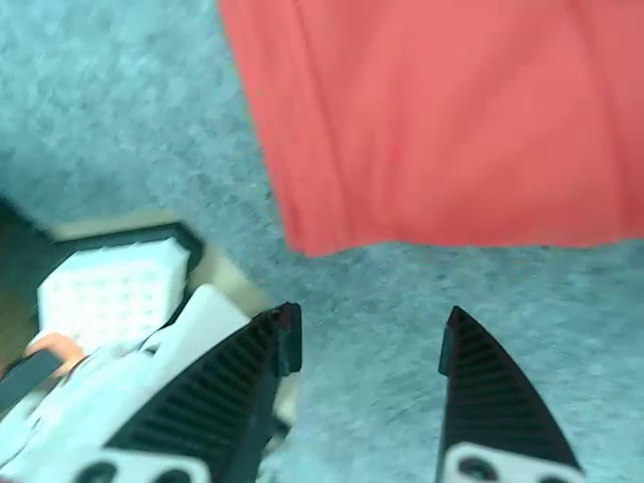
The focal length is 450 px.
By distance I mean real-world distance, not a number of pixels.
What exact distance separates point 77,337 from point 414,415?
15.0 cm

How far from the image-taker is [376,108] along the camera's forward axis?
14.0cm

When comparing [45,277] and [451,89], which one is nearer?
[451,89]

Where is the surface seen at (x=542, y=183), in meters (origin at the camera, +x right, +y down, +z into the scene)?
(0.067, -0.019, 0.145)

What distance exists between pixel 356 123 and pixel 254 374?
8.3cm

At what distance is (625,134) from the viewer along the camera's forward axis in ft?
0.435

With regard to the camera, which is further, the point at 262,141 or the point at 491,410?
the point at 262,141

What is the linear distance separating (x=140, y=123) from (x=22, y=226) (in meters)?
0.075

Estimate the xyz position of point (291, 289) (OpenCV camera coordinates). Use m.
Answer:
(-0.016, 0.019, 0.182)

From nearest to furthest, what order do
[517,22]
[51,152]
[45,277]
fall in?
1. [517,22]
2. [51,152]
3. [45,277]

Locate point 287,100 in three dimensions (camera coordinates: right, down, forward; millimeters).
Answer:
(-14, -45, 143)

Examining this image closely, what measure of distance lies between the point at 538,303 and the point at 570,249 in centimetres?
2.5

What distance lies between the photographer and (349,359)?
19.8 centimetres

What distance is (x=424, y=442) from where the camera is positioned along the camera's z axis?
22.0cm

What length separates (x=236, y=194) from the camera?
0.165 metres

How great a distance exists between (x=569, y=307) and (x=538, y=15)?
102mm

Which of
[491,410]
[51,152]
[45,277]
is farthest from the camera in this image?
[45,277]

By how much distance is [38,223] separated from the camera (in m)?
0.186

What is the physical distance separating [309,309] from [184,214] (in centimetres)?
6.2

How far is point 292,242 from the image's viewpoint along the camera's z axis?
17.1 cm

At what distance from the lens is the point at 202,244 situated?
0.179 m

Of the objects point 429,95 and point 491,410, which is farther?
point 429,95

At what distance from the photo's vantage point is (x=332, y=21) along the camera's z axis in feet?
0.424
